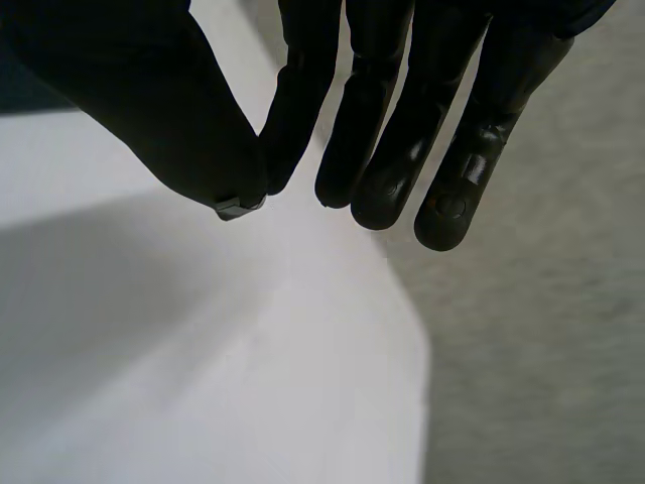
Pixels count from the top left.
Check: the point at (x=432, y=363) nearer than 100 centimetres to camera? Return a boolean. True
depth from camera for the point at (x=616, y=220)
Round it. About 53 centimetres.
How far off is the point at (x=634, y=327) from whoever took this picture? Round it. About 56 centimetres.
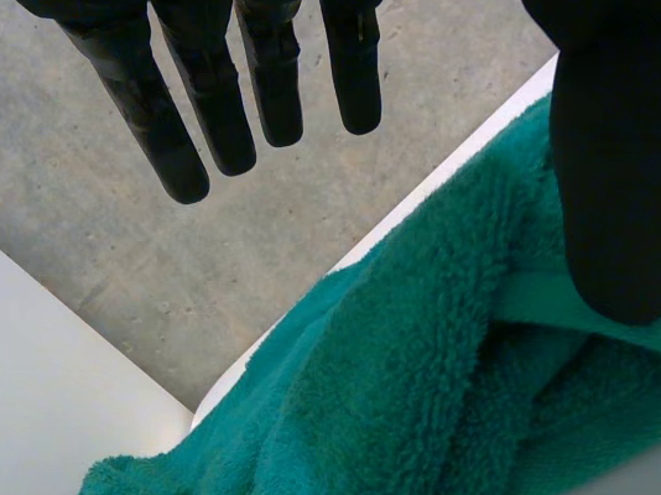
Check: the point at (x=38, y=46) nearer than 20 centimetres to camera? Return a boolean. False
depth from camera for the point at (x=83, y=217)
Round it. About 44 centimetres.
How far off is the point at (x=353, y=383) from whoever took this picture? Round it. About 12 centimetres.
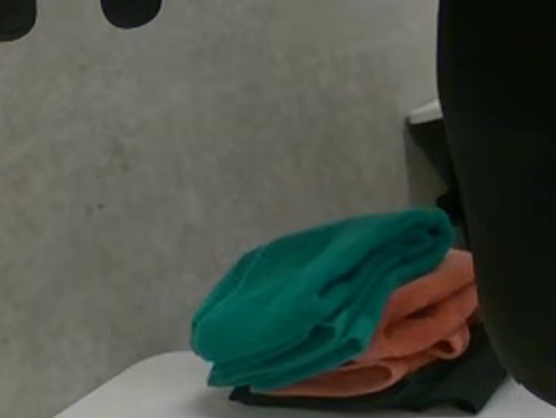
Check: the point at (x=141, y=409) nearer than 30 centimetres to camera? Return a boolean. False
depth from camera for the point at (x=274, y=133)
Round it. About 136 centimetres.
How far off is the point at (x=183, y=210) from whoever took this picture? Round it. About 113 centimetres.
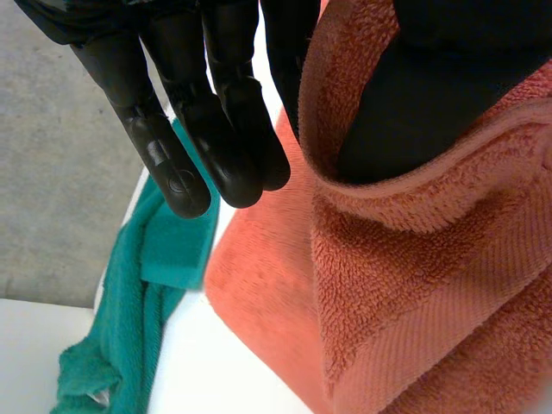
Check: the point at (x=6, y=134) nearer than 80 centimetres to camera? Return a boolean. True
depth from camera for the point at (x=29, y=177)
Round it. About 56 centimetres.
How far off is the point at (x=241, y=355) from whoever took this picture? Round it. About 23 centimetres.
